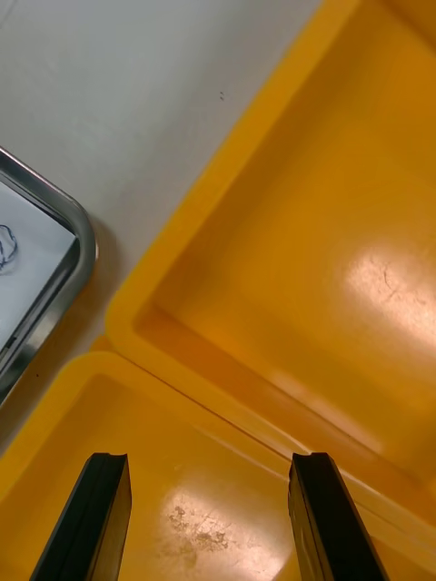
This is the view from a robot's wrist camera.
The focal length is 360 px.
the point at (290,577) range from camera: 13.2 in
viewer distance to the point at (379,294): 11.2 in
distance camera to the point at (412,93): 10.2 in
depth at the point at (177,259): 8.1 in
the point at (385,513) distance from lens: 9.8 in
the point at (319,196) distance from lens: 10.5 in
camera-to-point at (25,16) distance: 9.1 in
